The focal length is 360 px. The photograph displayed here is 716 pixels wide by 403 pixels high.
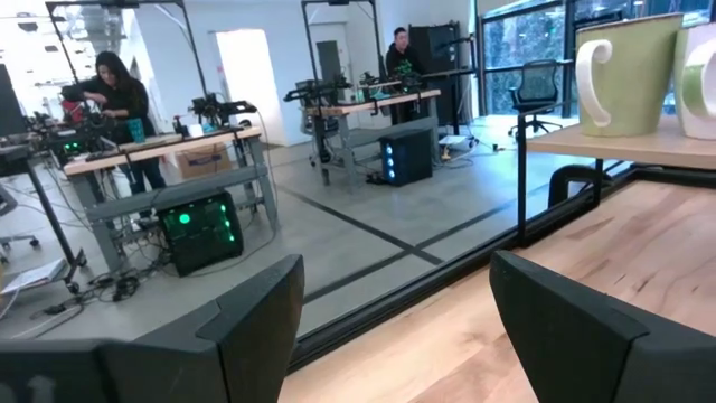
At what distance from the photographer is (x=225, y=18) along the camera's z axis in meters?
5.166

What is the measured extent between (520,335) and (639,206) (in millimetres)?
617

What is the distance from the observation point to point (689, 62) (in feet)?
1.064

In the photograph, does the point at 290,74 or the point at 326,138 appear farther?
the point at 290,74

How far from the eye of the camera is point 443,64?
12.824 ft

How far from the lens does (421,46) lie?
12.677ft

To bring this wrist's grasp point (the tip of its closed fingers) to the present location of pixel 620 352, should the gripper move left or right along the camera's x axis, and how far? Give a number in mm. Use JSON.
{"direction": "right", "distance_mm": 32}

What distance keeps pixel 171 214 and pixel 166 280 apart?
444 millimetres

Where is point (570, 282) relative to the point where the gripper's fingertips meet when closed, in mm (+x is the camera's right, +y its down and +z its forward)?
(37, -2, -28)

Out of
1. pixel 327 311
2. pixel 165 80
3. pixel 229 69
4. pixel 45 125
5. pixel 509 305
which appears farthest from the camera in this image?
pixel 229 69

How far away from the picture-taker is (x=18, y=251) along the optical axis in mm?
2877

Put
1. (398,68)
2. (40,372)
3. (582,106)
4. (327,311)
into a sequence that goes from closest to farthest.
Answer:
(40,372), (582,106), (327,311), (398,68)

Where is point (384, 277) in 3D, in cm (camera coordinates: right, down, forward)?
(12.2, 38.9, 197.1)

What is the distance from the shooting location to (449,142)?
400.2 centimetres

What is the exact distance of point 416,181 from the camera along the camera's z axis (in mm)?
3499

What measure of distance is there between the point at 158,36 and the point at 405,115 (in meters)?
3.306

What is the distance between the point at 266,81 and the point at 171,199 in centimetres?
374.0

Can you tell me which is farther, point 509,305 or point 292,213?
point 292,213

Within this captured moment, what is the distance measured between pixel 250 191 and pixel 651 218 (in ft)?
9.717

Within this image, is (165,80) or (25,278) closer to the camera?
(25,278)

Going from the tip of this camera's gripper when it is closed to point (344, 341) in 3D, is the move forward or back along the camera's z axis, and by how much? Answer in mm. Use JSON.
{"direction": "forward", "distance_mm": 252}

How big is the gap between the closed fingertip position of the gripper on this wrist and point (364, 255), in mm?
2147

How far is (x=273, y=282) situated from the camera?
8.4 centimetres

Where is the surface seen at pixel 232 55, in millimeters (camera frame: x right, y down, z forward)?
(-1917, -2216, 5328)

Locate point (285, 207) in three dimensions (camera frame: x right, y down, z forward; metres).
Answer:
(-0.707, 0.021, 3.376)

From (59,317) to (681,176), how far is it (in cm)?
284.5

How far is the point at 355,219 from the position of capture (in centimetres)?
281.5
